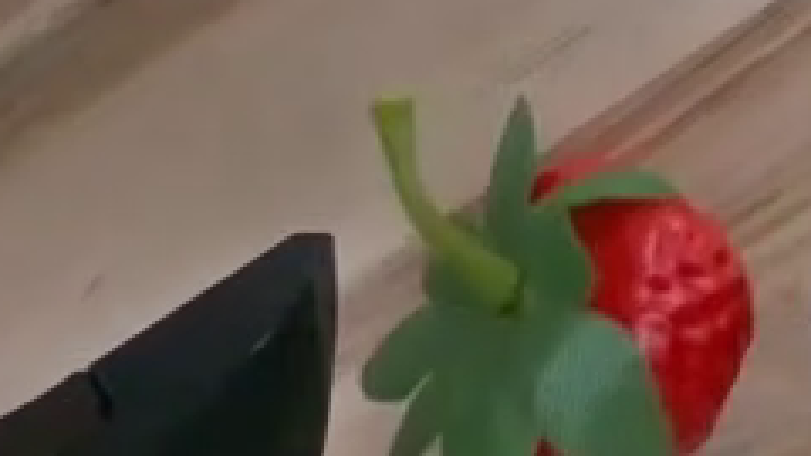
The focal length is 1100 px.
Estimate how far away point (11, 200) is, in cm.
11.8
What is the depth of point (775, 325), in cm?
12.8
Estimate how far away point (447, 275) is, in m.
0.113
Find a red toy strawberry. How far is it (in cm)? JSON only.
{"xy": [562, 359], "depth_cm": 9.9}
